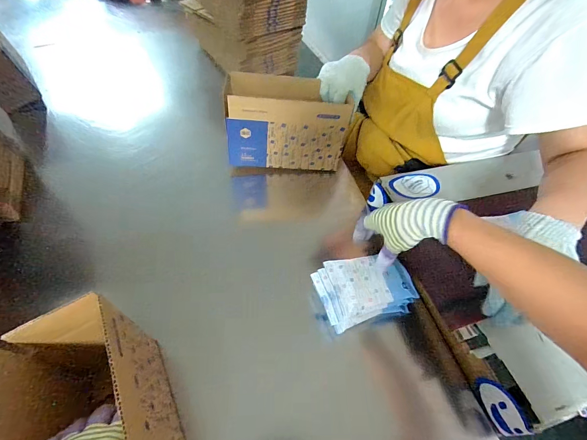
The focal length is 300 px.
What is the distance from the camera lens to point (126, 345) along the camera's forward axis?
12.67 inches

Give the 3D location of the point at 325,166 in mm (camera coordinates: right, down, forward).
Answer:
(73, -123, 679)

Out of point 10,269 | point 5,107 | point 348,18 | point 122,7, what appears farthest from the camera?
point 348,18

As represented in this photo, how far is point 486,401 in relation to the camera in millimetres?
419

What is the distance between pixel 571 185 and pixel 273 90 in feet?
1.669

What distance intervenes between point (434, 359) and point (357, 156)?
19.67 inches

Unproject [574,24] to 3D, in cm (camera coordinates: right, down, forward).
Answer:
(38.0, -26.4, 40.4)

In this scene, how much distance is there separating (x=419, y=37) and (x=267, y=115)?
0.345 metres

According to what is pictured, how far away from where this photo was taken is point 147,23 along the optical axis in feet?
5.526

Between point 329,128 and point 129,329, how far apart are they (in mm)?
477

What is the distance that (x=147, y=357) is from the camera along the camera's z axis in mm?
371

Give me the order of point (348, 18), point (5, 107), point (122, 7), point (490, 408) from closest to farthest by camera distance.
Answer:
point (490, 408)
point (5, 107)
point (122, 7)
point (348, 18)

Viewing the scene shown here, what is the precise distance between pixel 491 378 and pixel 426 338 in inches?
4.40

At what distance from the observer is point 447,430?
55.3cm

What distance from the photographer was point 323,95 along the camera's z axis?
617 millimetres

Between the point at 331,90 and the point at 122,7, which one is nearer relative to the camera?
the point at 331,90

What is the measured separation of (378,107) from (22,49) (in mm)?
2074

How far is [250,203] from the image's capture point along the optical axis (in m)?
0.741

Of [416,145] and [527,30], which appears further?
[416,145]

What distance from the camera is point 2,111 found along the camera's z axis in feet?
2.509

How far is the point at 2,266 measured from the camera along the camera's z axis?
53.7 cm

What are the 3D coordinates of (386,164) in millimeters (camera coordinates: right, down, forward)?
(225, -135, 725)

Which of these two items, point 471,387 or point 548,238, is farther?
point 471,387
